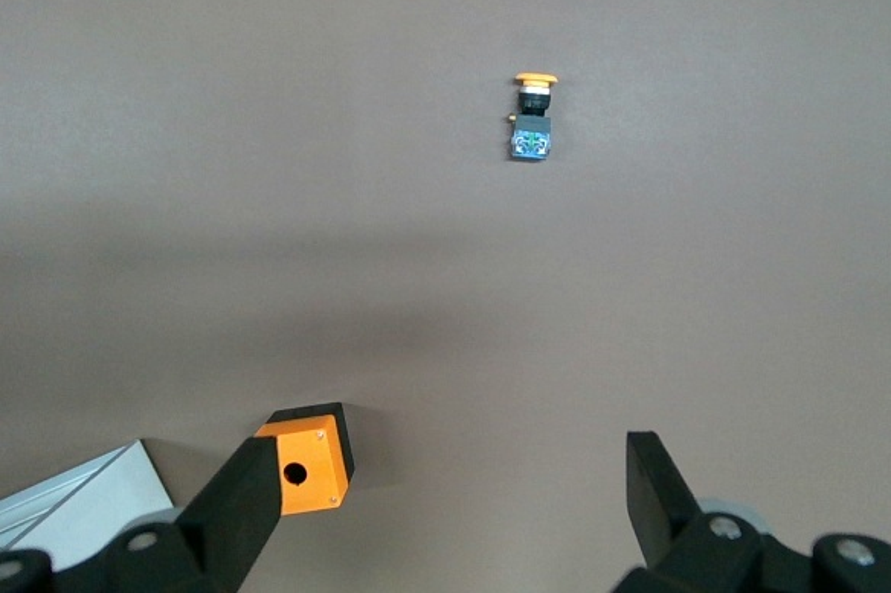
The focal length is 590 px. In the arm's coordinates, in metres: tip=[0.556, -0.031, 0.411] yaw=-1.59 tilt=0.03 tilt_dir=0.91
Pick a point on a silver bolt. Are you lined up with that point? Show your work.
Silver bolt: at (852, 551)
Going straight down, the gripper lands at: (485, 248)
Offset right in the picture ≈ 0.070 m
Offset up in the picture ≈ 0.014 m (measured parallel to the ground, though from here the point appears below the landing spot)
Picture right, in the arm's axes = (cos(yaw), sin(yaw)) = (cos(-1.59), sin(-1.59)) = (-0.019, -1.000)
Picture up, in the arm's axes = (-sin(yaw), cos(yaw)) = (1.000, -0.019)
Move = offset right × picture right + offset up × picture up = 0.070 × (-0.019, -1.000) + 0.014 × (1.000, -0.019) = (0.013, -0.070) m
New position = tip + move = (0.556, -0.031) + (0.013, -0.070) = (0.569, -0.101) m
Length of the move = √(0.013² + (-0.070)²) = 0.071 m
Lined up (within 0.02 m)? 0.071 ≥ 0.02, so no
